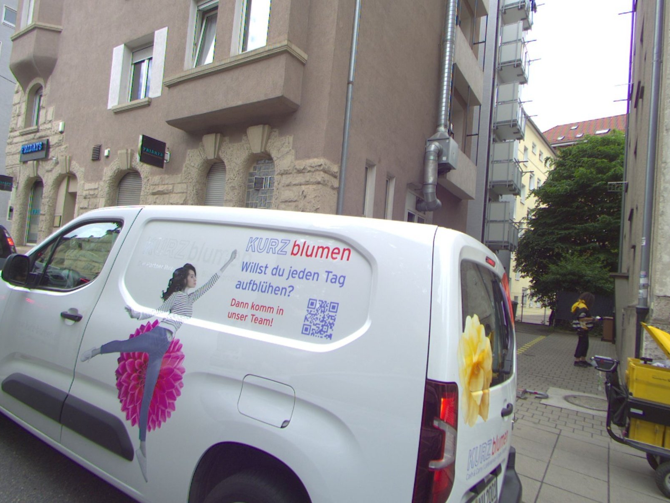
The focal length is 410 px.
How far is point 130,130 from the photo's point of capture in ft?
37.9

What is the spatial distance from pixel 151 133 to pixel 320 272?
1080cm

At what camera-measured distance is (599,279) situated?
1729 centimetres

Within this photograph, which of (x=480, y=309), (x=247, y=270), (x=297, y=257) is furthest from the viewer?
(x=247, y=270)

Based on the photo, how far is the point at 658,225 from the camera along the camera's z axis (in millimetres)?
5048

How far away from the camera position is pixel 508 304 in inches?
81.7

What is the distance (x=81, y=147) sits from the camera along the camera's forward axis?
42.5 ft

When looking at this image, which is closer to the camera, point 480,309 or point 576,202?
point 480,309

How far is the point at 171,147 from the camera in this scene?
410 inches

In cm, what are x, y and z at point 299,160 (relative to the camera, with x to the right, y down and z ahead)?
(-67, -168, 800)

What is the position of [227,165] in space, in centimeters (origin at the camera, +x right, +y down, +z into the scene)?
(-235, -180, 918)

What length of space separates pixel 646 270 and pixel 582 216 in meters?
18.5

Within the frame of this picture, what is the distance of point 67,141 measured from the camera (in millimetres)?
13461

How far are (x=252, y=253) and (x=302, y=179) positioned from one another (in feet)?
19.5

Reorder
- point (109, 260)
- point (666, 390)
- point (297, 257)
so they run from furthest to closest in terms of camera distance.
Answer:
point (666, 390)
point (109, 260)
point (297, 257)

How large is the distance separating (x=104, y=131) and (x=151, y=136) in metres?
2.45

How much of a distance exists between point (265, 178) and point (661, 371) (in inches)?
284

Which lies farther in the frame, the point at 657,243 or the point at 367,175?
the point at 367,175

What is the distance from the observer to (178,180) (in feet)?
33.3

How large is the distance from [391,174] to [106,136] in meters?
8.34

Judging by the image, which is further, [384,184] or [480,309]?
[384,184]

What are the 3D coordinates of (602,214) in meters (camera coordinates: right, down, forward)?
(13.65, -1.82, 20.70)

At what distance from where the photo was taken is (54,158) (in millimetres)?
13819
